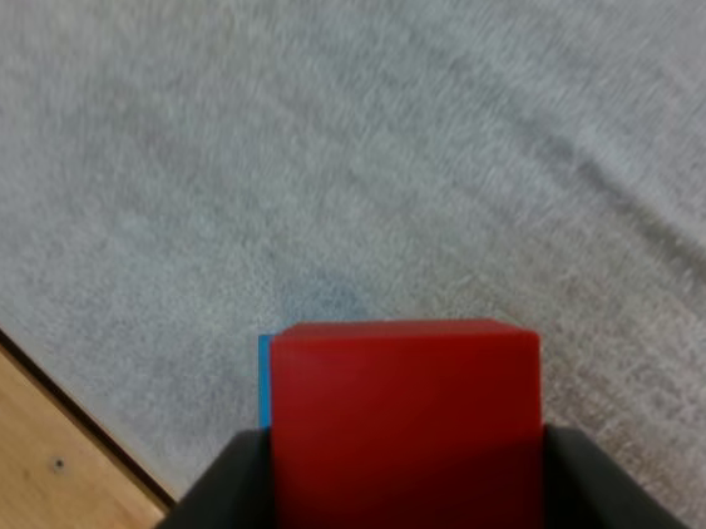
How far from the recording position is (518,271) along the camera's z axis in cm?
31.4

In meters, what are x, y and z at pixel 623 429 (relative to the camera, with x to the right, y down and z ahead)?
(0.106, 0.065, 0.298)

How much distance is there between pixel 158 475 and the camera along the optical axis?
0.322 metres

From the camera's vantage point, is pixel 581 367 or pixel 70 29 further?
pixel 70 29

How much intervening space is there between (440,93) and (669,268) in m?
0.118

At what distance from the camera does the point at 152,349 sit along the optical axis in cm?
32.8

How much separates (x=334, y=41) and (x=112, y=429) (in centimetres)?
19.2

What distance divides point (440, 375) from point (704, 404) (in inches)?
8.73

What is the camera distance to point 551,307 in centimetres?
31.0

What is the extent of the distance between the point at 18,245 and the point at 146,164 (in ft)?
0.216

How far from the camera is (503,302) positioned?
0.313 m

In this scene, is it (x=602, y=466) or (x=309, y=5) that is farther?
(x=309, y=5)

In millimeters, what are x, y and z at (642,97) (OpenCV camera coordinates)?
(119, -69, 317)

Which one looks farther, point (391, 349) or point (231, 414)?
point (231, 414)

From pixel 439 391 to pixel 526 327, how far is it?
20.4cm

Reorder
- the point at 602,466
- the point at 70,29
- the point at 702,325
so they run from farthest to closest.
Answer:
the point at 70,29
the point at 702,325
the point at 602,466

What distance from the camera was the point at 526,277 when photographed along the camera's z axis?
0.313m

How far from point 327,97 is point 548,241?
0.370 feet

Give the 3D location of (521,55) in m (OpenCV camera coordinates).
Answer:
(0.071, -0.088, 0.327)

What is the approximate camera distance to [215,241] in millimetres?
332

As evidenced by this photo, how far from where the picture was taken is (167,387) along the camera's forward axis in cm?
32.6

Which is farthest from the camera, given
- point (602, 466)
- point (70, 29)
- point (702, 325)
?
point (70, 29)

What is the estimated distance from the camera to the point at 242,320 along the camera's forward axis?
0.326m
